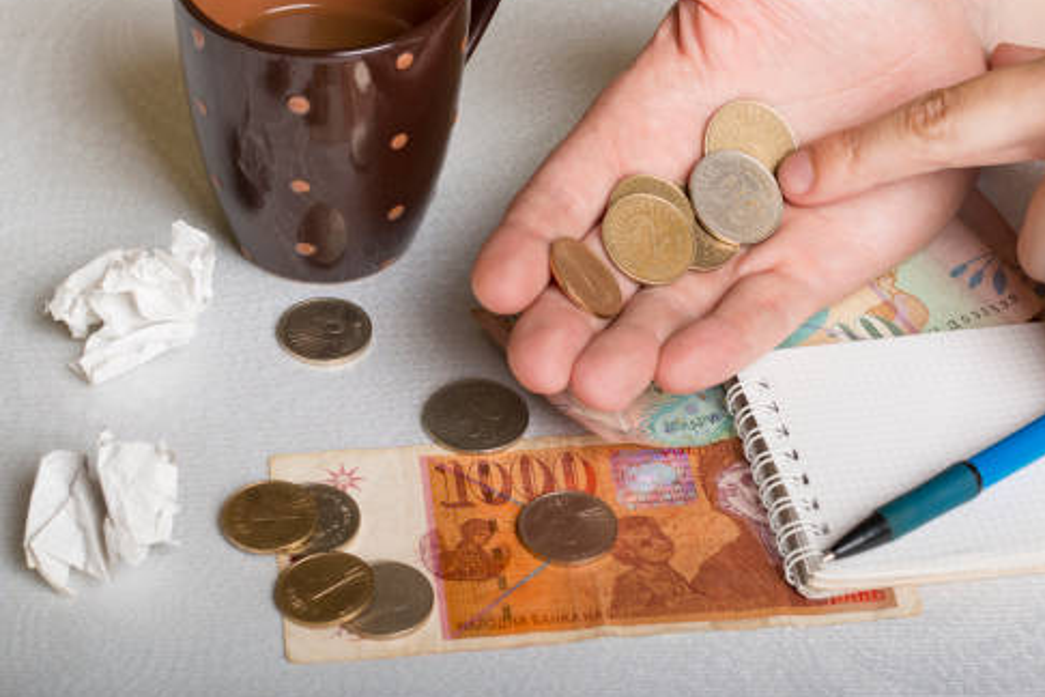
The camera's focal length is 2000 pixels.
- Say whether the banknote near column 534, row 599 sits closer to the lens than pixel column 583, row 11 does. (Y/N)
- Y.
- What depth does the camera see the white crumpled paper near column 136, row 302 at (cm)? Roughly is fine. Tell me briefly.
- It's 50 cm away.
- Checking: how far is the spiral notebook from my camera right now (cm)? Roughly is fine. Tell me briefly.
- Looks like 51 cm.
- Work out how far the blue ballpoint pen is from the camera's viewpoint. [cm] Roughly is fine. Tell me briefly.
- Estimated at 49 cm.
